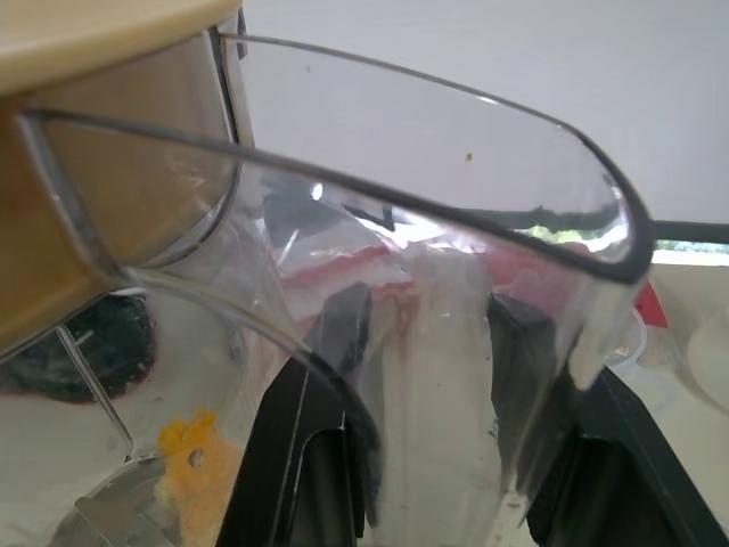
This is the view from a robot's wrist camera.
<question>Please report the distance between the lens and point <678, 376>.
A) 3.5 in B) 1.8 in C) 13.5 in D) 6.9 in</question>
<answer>C) 13.5 in</answer>
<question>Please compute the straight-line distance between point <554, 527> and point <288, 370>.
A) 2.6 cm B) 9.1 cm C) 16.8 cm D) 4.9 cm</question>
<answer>D) 4.9 cm</answer>
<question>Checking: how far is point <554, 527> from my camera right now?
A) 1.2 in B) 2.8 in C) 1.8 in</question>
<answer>B) 2.8 in</answer>
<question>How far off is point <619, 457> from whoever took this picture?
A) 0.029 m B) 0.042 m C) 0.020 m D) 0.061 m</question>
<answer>D) 0.061 m</answer>
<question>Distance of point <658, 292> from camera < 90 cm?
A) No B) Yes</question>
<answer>B) Yes</answer>
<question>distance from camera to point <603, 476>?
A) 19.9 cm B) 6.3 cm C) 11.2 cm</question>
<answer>B) 6.3 cm</answer>
